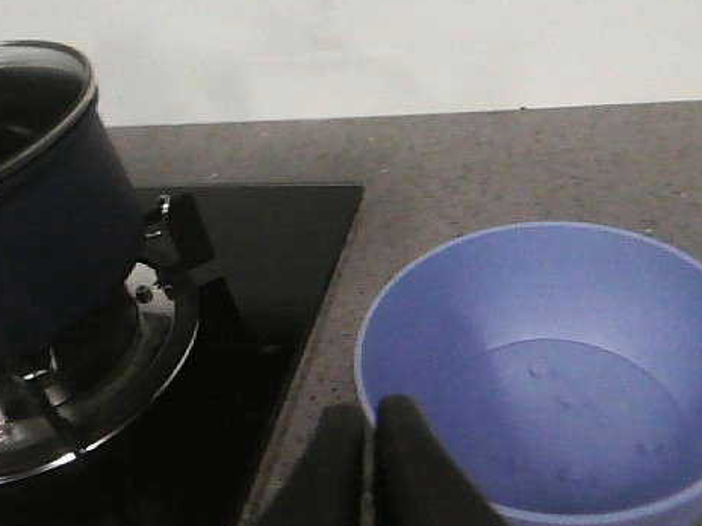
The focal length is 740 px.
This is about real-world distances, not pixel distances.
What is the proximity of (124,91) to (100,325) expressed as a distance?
31.9 centimetres

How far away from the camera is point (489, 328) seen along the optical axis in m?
0.352

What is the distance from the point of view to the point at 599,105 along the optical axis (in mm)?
546

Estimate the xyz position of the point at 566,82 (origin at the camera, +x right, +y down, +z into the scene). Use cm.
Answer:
(16.0, -13.4, 54.6)

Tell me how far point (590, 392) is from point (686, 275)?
68 mm

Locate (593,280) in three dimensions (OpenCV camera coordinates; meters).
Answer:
(0.110, 0.008, 0.332)

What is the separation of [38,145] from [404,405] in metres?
0.248

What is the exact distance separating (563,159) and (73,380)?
0.329 meters

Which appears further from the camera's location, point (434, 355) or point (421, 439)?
point (434, 355)

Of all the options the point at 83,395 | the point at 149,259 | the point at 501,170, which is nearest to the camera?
the point at 83,395

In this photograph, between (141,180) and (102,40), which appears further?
(102,40)

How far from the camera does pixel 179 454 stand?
353 millimetres

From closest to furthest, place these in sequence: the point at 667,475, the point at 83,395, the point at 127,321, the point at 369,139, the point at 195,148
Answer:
the point at 667,475 < the point at 83,395 < the point at 127,321 < the point at 369,139 < the point at 195,148

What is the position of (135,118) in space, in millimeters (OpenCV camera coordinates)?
(-189, -127, 656)

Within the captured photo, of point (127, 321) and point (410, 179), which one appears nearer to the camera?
point (127, 321)

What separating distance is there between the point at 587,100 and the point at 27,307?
1.354ft

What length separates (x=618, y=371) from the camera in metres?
0.330

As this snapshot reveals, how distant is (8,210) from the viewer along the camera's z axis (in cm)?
30.0

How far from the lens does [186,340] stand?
0.404 metres

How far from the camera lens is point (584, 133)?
50.9 cm

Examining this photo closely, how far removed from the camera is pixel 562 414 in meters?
0.327

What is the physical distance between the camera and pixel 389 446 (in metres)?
0.097

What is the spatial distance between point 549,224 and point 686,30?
266mm
